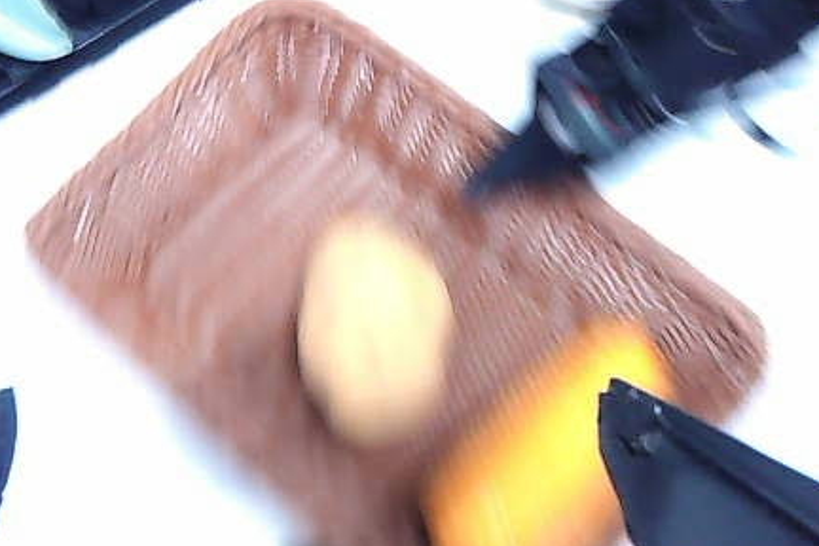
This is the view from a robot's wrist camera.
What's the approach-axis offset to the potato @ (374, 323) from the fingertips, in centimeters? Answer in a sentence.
Along the gripper's pointing direction, the potato @ (374, 323) lies ahead of the fingertips by 26 centimeters.
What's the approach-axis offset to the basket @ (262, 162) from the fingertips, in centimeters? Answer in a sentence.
Along the gripper's pointing direction, the basket @ (262, 162) lies ahead of the fingertips by 41 centimeters.
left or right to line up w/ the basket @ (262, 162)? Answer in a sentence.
To line up with the basket @ (262, 162), the gripper must shift left.
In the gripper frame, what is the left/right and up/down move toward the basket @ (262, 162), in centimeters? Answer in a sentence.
The alignment correction needed for the basket @ (262, 162) in the tool frame is 3 centimeters left and 7 centimeters down.
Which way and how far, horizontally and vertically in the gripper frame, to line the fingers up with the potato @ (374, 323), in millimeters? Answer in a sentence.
The alignment correction needed for the potato @ (374, 323) in the gripper frame is 30 millimeters right and 111 millimeters down.
